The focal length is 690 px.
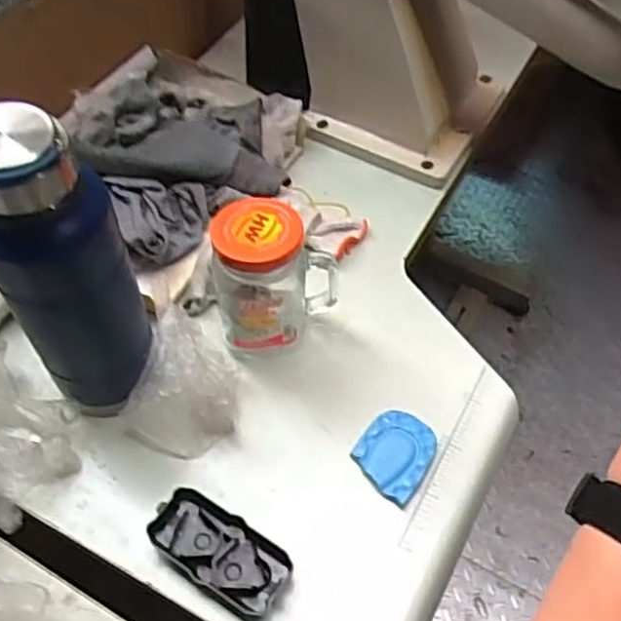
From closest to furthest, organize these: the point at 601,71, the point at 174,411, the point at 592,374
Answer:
the point at 174,411, the point at 601,71, the point at 592,374

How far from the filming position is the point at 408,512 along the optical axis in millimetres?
557

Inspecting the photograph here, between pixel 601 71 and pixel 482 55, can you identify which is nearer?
pixel 601 71

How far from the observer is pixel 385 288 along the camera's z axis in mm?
691

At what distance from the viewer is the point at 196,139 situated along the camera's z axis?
745mm

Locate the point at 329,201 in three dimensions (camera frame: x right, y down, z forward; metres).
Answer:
(0.021, -0.119, 0.764)

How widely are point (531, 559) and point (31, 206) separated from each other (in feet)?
3.908

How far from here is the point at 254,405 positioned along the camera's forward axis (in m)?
0.614

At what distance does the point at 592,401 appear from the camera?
154.1cm

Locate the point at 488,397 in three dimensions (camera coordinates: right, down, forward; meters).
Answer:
(0.161, 0.078, 0.621)

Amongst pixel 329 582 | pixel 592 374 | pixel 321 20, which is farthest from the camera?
pixel 592 374

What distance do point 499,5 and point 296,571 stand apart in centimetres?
54.7

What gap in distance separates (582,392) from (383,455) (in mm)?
1123

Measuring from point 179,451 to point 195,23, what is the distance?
69.3 centimetres

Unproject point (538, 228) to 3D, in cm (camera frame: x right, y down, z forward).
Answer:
(61.5, -22.0, 187.4)

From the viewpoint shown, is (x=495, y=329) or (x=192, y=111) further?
(x=495, y=329)

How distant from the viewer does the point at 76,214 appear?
1.481 feet

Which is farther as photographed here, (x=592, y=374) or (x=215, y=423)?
(x=592, y=374)

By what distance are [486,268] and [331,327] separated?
1176 mm

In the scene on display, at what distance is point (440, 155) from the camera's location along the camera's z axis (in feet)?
2.594

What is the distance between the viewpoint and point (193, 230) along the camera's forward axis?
71.5 cm

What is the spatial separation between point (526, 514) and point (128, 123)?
1068 mm

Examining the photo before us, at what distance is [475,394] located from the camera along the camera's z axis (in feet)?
2.042
